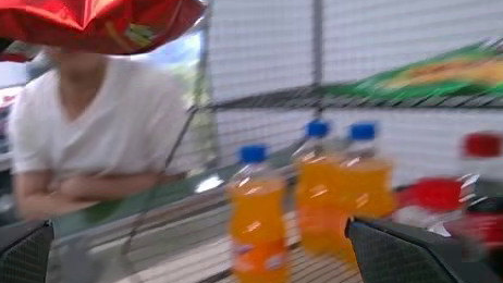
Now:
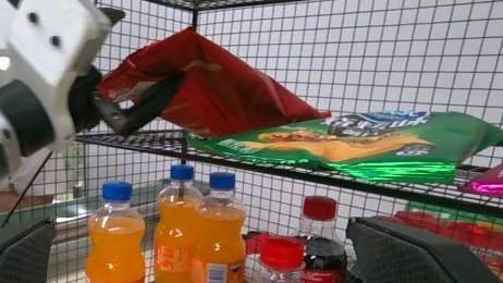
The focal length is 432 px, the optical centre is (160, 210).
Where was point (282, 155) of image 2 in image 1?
[432, 87]
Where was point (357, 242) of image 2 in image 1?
on the gripper
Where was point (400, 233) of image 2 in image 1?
on the gripper
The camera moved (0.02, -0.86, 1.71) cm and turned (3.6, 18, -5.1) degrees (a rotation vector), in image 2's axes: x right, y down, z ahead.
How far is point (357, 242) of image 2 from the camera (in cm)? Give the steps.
Same point in image 1: it moves with the camera, so can't triangulate
Depth ≈ 10.1 cm
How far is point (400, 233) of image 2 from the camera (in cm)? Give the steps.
Same point in image 1: it moves with the camera, so can't triangulate
Depth ≈ 8.5 cm
